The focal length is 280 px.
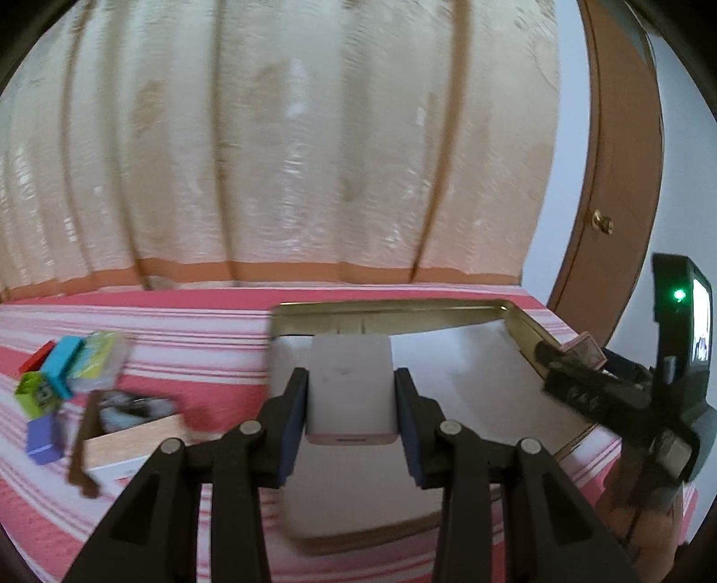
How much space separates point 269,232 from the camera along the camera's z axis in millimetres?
340

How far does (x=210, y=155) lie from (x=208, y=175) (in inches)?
0.96

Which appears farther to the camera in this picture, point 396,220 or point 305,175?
point 396,220

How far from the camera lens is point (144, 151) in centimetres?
23.8

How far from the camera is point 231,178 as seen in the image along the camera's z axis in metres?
0.296

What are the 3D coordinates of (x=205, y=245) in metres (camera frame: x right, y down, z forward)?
(-0.192, -0.080, 0.320)

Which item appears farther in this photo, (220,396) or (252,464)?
(220,396)

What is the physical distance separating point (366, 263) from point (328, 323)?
6.43 inches

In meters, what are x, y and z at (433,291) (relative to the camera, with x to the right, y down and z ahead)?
(0.131, -0.023, 0.420)

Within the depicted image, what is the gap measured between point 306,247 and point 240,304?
11.6 centimetres

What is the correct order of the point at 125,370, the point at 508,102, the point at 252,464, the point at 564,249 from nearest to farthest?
the point at 252,464, the point at 125,370, the point at 508,102, the point at 564,249

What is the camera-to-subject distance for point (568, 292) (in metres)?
0.649

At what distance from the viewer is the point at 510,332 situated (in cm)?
30.8

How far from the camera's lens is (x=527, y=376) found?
252mm

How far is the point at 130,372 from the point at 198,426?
0.106 m

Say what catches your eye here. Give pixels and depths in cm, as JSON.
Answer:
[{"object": "open wooden box", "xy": [135, 433], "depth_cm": 11.5}, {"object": "cream curtain", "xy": [291, 157], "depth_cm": 28.7}, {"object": "gold tin tray", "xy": [390, 310], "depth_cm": 28.1}]

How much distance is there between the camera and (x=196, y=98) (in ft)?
0.679

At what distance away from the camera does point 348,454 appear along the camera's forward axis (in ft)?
0.553
